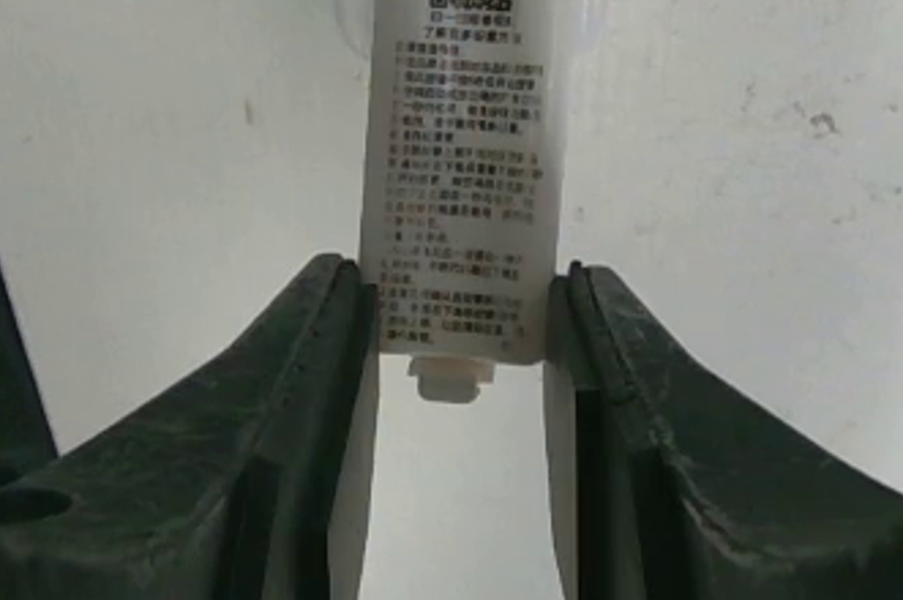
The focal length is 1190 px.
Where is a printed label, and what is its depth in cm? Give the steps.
Location: (478, 6)
Edge pixels: (371, 120), (564, 132)
Apparent span = √((564 − 371)² + (132 − 120)²) = 193 px
Actual span ≈ 2.3 cm
Distance = focal length × actual span ÷ apparent span = 1190 × 2.3 ÷ 193 = 14.2 cm
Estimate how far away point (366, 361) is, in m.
0.13
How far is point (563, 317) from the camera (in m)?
0.12
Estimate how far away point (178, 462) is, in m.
0.08
